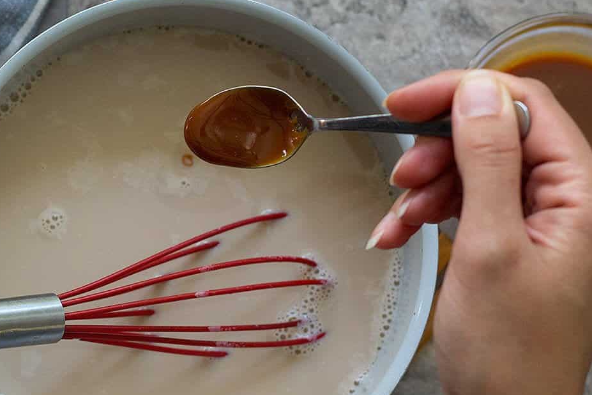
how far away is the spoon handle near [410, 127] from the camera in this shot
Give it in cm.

48.1 centimetres.

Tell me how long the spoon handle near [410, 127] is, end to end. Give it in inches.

3.2 inches.

